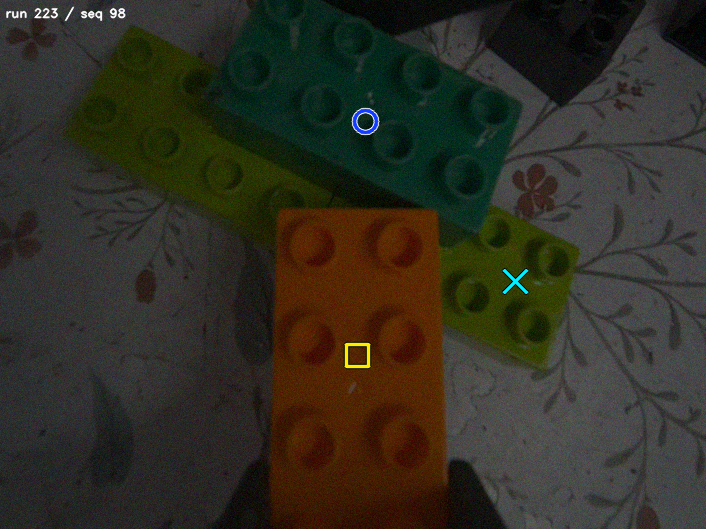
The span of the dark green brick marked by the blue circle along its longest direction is 57mm.
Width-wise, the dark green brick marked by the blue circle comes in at 32mm.
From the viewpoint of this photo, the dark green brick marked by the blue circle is 95mm away.
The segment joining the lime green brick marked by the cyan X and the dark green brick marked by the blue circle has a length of 51mm.
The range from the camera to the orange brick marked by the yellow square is 81mm.
